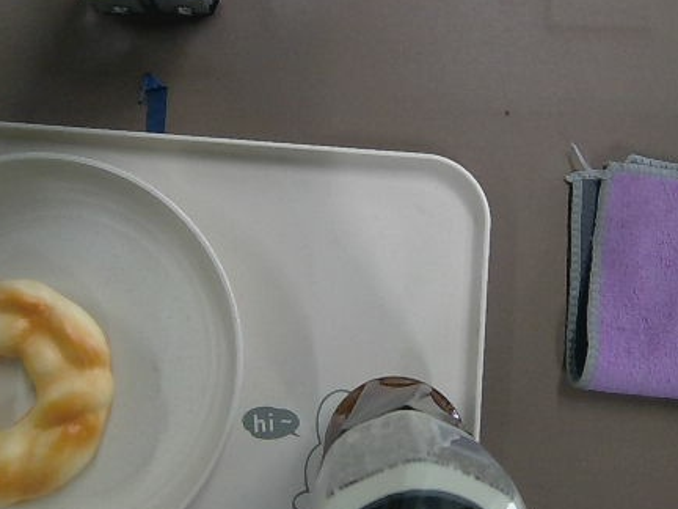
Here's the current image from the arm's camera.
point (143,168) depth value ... 0.38 m
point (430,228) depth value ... 0.38 m
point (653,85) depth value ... 0.38 m
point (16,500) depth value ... 0.35 m
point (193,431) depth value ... 0.36 m
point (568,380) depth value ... 0.37 m
